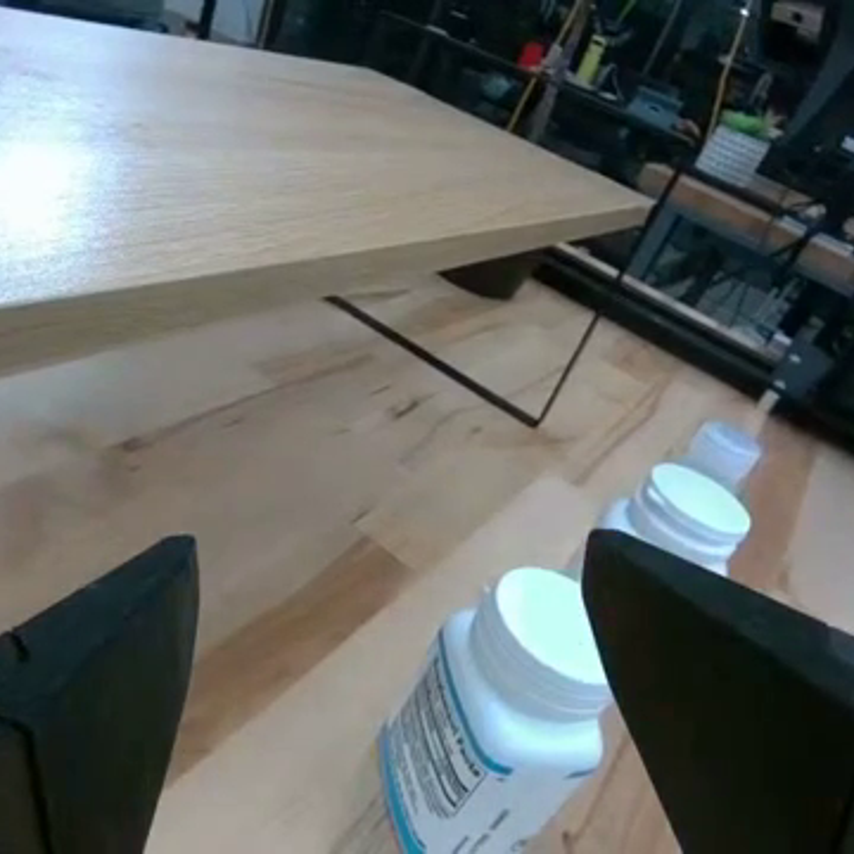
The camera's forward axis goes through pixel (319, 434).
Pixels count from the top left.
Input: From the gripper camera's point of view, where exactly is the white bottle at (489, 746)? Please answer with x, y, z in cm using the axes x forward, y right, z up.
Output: (19.4, 4.3, -7.9)
